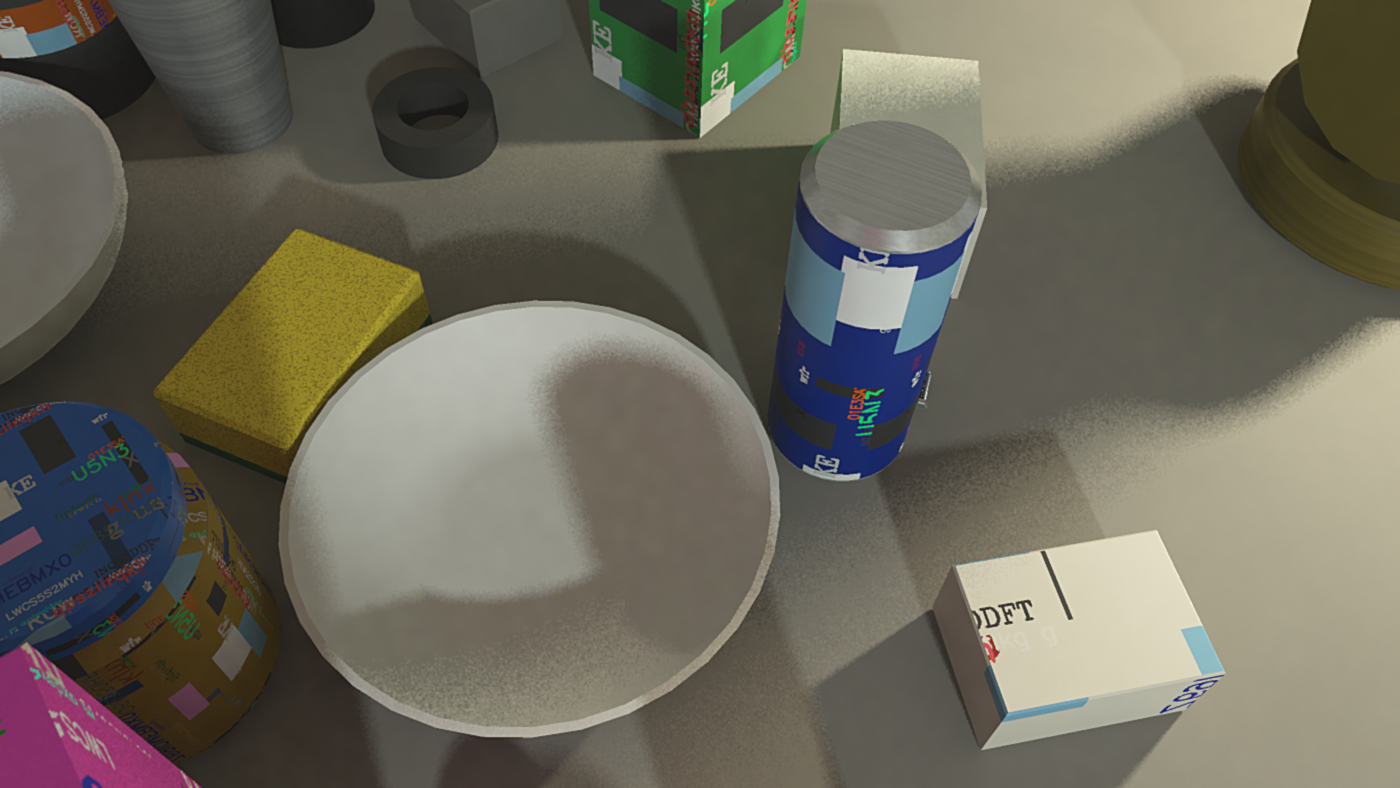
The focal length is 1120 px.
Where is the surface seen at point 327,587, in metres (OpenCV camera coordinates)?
(-0.121, 0.063, 0.363)

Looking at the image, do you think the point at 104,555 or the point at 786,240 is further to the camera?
the point at 786,240

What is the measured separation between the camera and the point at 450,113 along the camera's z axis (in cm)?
52.7

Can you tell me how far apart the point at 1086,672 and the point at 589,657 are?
0.157 meters

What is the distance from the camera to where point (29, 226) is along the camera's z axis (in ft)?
1.557

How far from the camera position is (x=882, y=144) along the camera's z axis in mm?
329

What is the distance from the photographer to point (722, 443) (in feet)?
1.314

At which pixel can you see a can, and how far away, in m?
(866, 292), 0.326 m

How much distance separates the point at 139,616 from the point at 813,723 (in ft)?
0.669

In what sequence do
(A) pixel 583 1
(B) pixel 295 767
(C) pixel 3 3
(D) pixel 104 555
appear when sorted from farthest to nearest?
(A) pixel 583 1 → (C) pixel 3 3 → (B) pixel 295 767 → (D) pixel 104 555

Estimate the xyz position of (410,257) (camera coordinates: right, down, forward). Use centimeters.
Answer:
(-12.3, -5.8, 47.7)

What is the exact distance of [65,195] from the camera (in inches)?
18.61

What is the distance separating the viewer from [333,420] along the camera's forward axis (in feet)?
1.277

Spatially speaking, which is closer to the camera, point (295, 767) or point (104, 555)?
point (104, 555)

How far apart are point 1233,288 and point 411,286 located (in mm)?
342

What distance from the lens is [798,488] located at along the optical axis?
0.416m

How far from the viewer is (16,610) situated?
27.6 cm

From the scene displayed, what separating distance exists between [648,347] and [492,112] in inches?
6.25
